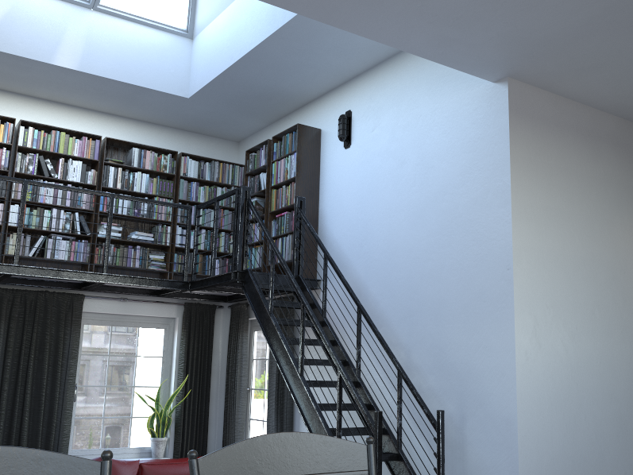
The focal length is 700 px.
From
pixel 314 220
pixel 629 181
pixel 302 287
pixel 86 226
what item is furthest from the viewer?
pixel 86 226

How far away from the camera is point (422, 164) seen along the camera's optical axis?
601cm

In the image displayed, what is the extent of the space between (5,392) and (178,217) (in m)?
2.61

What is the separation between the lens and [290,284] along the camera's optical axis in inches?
272

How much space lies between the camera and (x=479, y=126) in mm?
5474

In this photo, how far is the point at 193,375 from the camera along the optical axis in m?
8.31

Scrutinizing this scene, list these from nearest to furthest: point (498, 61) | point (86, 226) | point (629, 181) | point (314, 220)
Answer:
1. point (498, 61)
2. point (629, 181)
3. point (314, 220)
4. point (86, 226)

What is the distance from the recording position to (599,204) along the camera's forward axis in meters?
5.68

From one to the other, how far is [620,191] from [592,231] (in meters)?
0.57

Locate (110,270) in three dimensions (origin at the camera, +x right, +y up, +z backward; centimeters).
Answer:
(-234, -37, -809)

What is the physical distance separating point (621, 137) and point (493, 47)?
1.89 meters

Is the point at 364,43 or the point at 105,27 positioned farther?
the point at 105,27

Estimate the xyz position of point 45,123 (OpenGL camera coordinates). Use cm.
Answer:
(-302, 128, -794)

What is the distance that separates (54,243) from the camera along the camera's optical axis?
24.8 feet

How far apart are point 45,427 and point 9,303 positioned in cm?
134

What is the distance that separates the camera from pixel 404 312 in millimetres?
5959

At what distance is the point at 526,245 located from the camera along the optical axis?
5.12 metres

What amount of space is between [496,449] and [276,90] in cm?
432

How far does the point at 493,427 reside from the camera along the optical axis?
16.3 ft

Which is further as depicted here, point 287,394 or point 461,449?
point 287,394

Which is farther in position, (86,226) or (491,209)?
(86,226)

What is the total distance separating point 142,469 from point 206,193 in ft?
10.5

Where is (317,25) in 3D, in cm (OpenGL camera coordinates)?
(1, 183, -604)
